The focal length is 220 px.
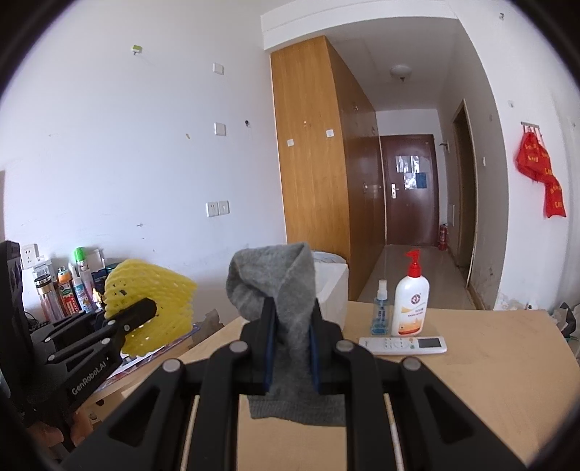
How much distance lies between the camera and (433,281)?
2.205 m

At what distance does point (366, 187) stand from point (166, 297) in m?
2.412

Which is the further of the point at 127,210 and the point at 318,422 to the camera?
the point at 127,210

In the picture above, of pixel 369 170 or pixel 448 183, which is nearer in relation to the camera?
pixel 369 170

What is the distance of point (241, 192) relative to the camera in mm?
1489

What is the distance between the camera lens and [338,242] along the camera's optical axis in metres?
1.791

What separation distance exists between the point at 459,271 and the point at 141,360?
10.584ft

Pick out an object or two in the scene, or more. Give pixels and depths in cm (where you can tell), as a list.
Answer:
- white pump bottle [411,304]: 39.0 cm
- grey sock [286,286]: 10.1 cm
- net [156,295]
- white foam block [332,290]: 35.8 cm
- small blue spray bottle [381,313]: 43.8 cm
- white remote control [402,345]: 37.1 cm

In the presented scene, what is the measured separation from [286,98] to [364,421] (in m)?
2.101

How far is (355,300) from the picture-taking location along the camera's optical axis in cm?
200.3

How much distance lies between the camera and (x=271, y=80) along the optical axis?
1653 mm

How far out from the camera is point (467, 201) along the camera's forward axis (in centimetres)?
211.3

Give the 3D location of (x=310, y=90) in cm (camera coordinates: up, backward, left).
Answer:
(131.3, -152.9, -16.9)

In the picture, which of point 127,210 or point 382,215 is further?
point 382,215

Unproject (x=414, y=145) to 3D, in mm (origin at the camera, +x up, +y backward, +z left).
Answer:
(1809, -3216, -2217)

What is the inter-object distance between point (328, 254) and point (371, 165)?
1.592 m

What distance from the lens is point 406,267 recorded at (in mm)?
2730

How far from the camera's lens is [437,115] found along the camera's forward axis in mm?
2817
